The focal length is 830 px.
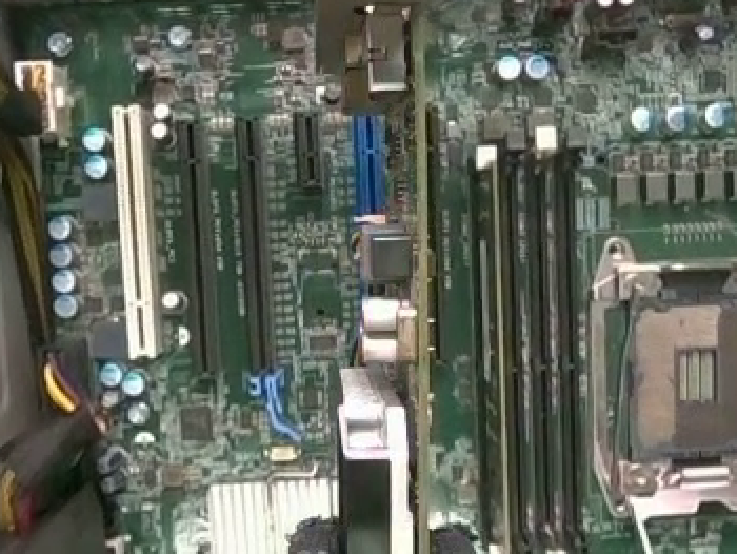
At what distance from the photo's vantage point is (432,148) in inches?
11.39

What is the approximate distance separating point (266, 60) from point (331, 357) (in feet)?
0.351

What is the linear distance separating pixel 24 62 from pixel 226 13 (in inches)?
2.86

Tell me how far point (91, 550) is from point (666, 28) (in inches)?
10.38

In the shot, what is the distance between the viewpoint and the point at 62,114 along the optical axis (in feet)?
0.898

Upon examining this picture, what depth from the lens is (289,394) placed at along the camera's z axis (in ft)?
0.974

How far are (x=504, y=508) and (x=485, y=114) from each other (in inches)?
5.48

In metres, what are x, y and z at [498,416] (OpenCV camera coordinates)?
(0.045, 0.049, 0.290)

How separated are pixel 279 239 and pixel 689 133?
15.1 cm

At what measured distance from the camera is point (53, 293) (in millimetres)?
287

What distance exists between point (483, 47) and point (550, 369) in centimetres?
11.7

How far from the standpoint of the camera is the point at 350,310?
0.296 metres

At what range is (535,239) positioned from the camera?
0.973 ft

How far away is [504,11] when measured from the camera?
294mm

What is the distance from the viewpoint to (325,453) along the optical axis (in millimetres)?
298

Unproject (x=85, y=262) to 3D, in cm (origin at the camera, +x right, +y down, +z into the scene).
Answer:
(-10.0, -0.5, 28.9)

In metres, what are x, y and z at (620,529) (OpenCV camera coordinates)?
(0.093, 0.093, 0.306)

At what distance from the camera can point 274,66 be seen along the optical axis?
0.956 feet
